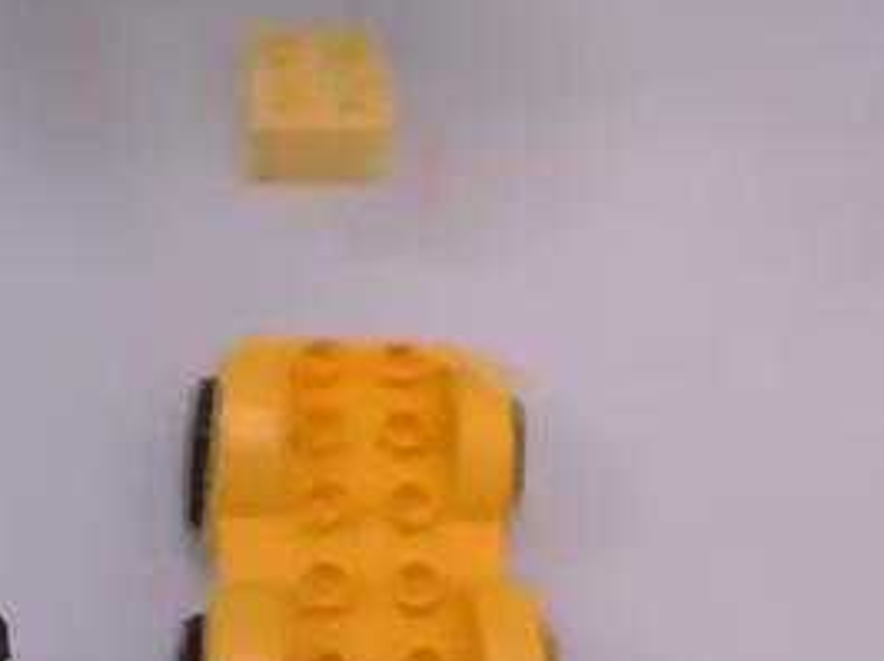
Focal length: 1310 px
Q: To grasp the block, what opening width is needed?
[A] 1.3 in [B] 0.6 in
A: A
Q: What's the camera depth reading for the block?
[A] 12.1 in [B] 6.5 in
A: A
